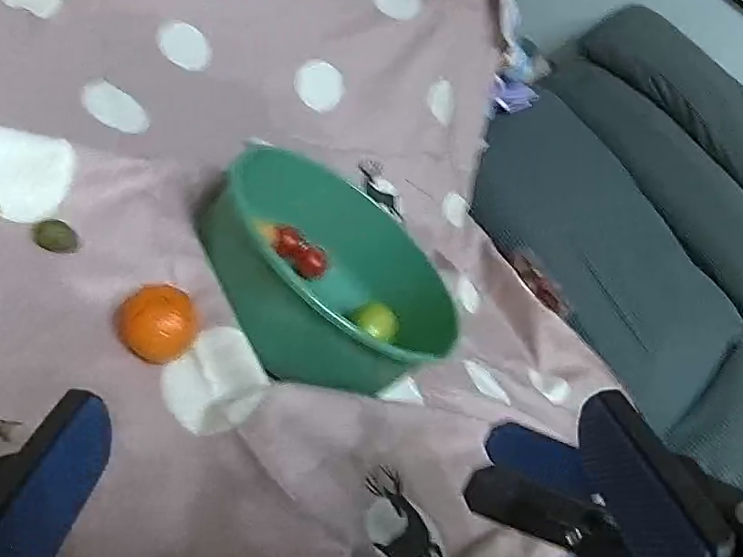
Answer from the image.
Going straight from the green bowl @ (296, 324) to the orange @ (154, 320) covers 82mm.
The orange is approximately 42mm in width.
